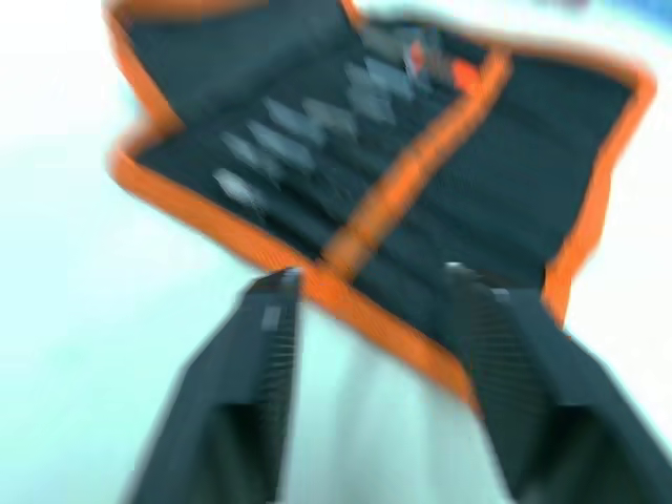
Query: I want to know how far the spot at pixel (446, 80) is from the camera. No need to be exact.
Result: 22 cm
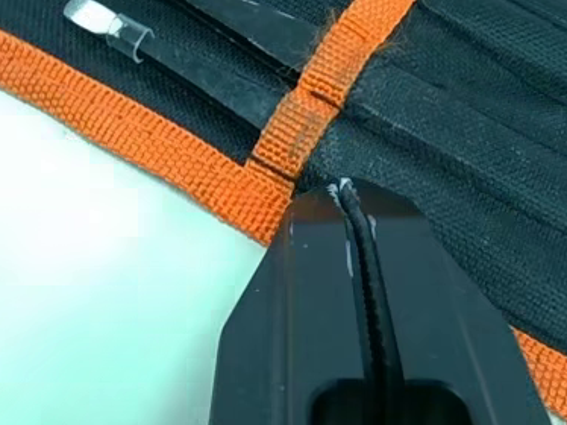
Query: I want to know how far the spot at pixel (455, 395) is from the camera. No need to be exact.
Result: 6 cm
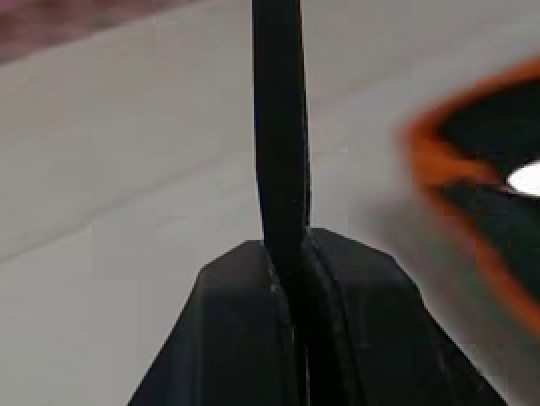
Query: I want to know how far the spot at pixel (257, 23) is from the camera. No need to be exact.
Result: 10 cm
